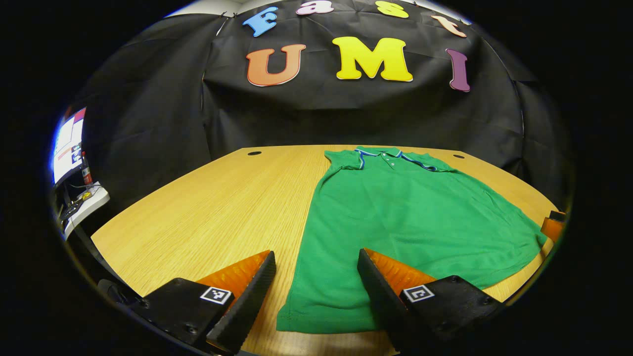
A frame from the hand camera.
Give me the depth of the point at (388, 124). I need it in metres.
I'd say 0.643 m.

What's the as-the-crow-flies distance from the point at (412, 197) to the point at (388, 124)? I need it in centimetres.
~54.9 cm

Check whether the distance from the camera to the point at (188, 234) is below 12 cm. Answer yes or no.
no

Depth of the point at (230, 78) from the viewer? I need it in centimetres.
Roughly 58.3 cm from the viewpoint.

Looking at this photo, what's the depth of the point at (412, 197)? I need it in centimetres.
I'd estimate 23.9 cm.

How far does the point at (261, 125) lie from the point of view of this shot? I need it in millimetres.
That's 724 mm.

